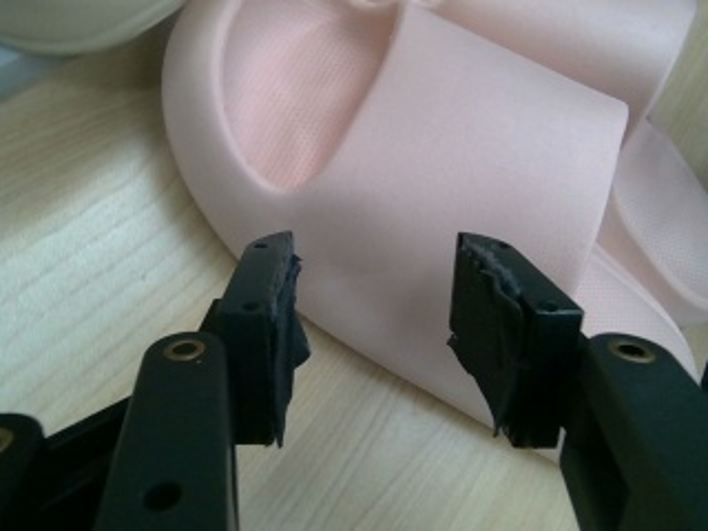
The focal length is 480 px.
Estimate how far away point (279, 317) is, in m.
0.08
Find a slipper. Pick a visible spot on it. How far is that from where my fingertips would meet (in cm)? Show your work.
Where the fingertips would meet: pixel (370, 274), depth ≈ 11.2 cm
Slipper: pixel (370, 133), depth ≈ 12.9 cm
Forward = object depth − fingertip depth = 12.9 − 11.2 = 1.7 cm
Right of the fingertips ≈ 0.2 cm
Down from the fingertips ≈ -3.7 cm
Straight-line distance = √(forward² + right² + down²) = √(1.7² + 0.2² + (-3.7)²) = 4.1 cm
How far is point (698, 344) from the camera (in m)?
0.27
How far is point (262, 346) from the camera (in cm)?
7.4
